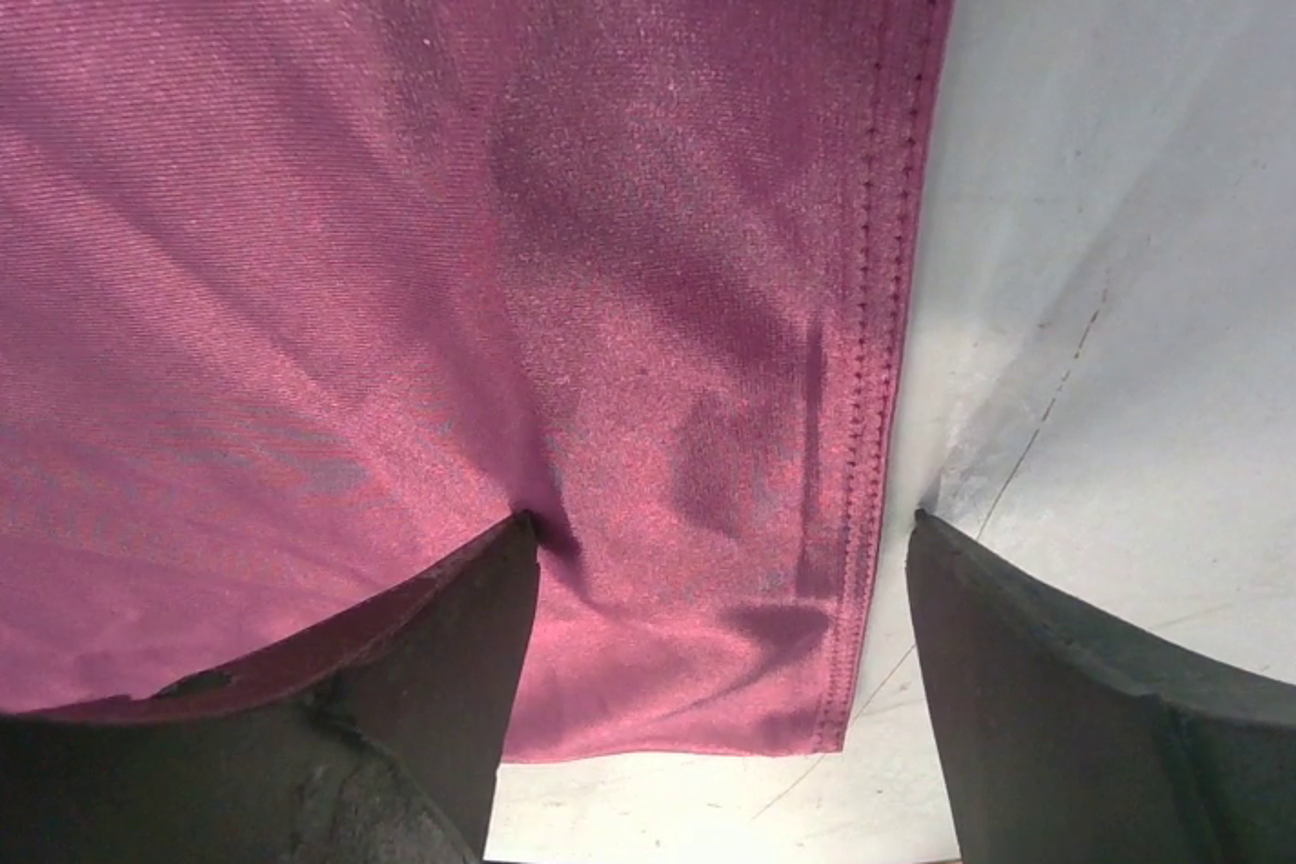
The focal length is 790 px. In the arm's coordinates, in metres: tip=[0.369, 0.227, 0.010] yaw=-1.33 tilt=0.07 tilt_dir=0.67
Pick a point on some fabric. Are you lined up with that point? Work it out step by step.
Fabric: at (419, 264)
Spot straight below the gripper: (720, 525)
Offset right in the picture ≈ -0.039 m
Offset up in the picture ≈ 0.061 m
Picture right, in the arm's axes = (cos(yaw), sin(yaw)) = (cos(-1.33), sin(-1.33)) = (0.238, -0.971)
Picture up, in the arm's axes = (-sin(yaw), cos(yaw)) = (0.971, 0.238)
Move = offset right × picture right + offset up × picture up = -0.039 × (0.238, -0.971) + 0.061 × (0.971, 0.238) = (0.050, 0.052) m
New position = tip + move = (0.369, 0.227) + (0.050, 0.052) = (0.419, 0.279) m
Length of the move = √(0.050² + 0.052²) = 0.072 m
Lined up (within 0.02 m)? 0.072 ≥ 0.02, so no
